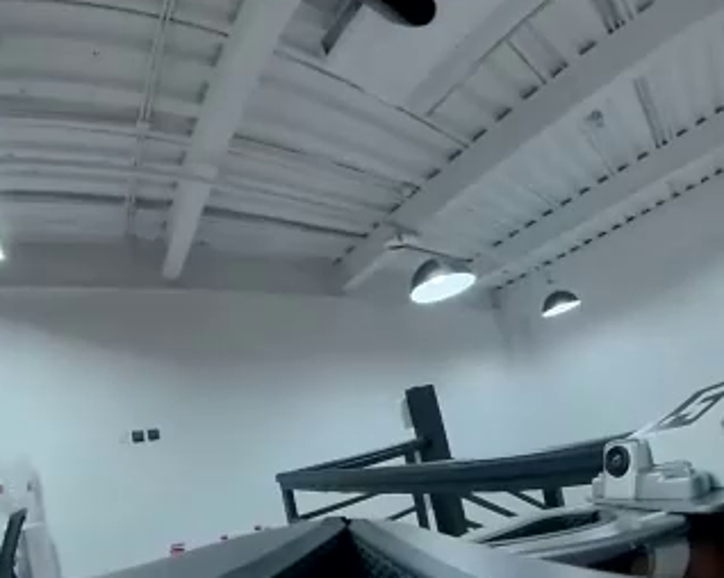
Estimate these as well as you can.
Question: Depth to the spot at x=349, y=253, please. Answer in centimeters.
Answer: around 341.2 centimeters

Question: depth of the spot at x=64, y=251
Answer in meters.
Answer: around 2.074 meters

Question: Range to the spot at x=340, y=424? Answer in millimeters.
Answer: around 2809 millimeters

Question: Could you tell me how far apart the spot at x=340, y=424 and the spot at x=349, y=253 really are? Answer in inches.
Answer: around 64.4 inches

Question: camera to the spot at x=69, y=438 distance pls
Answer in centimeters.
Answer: around 161.4 centimeters

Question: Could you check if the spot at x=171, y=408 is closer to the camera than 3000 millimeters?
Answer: yes

